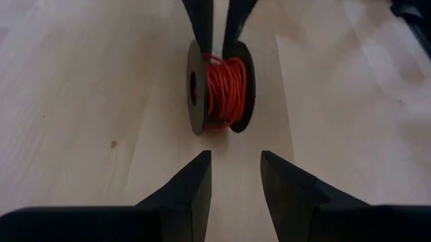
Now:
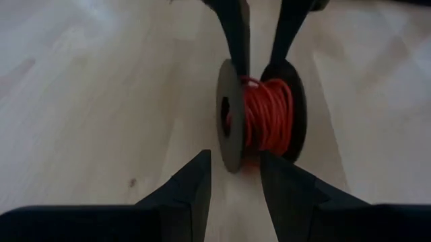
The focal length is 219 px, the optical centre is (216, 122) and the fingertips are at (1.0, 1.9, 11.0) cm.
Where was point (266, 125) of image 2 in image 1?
[225, 95]
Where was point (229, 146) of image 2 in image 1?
[195, 113]
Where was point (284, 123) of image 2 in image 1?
[239, 94]
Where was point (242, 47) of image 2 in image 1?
[204, 33]
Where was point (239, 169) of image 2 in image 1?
[204, 132]
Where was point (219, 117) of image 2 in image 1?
[189, 87]
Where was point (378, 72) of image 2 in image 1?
[332, 57]
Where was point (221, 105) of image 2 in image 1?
[190, 79]
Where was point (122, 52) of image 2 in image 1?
[97, 25]
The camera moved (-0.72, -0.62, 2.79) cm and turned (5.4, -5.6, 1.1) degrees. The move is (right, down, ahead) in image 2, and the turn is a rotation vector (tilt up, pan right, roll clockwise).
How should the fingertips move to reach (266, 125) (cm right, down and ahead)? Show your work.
In image 1: (225, 95)
Lens distortion: small
Without the rotation = (225, 95) rotated by (-5.4, 5.6, -1.1) degrees = (246, 115)
Disparity in x = 246 - 266 = -20 px
Pixels from centre = 246 - 216 = 30 px
Depth = (focal length * move right - pixels from centre * move ahead) / disparity = (219 * (-0.72) - 30 * 2.79) / (-20) = (-157.68 - 83.7) / (-20) = -241.38 / (-20) = 12.1 cm
Right of the camera = (x - centre x) * depth / focal length = (266 - 216) * 12.1 / 219 = 2.8 cm
Down from the camera = (y - centre y) * depth / focal length = (125 - 122) * 12.1 / 219 = 0.2 cm
From the fingertips = (right, down, depth) - fingertips = (2.8, 0.2, 12.1) - (1.0, 1.9, 11.0) = (1.8, -1.7, 1.1) cm
Is that point where the fingertips would close? no
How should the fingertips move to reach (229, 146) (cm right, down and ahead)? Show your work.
In image 1: (195, 113)
Lens distortion: small
Without the rotation = (195, 113) rotated by (-5.4, 5.6, -1.1) degrees = (217, 134)
Disparity in x = 217 - 229 = -12 px
Pixels from centre = 217 - 216 = 1 px
Depth = (focal length * move right - pixels from centre * move ahead) / disparity = (219 * (-0.72) - 1 * 2.79) / (-12) = (-157.68 - 2.79) / (-12) = -160.47 / (-12) = 13.4 cm
Right of the camera = (x - centre x) * depth / focal length = (229 - 216) * 13.4 / 219 = 0.8 cm
Down from the camera = (y - centre y) * depth / focal length = (146 - 122) * 13.4 / 219 = 1.5 cm
From the fingertips = (right, down, depth) - fingertips = (0.8, 1.5, 13.4) - (1.0, 1.9, 11.0) = (-0.2, -0.4, 2.4) cm
Is that point where the fingertips would close? no
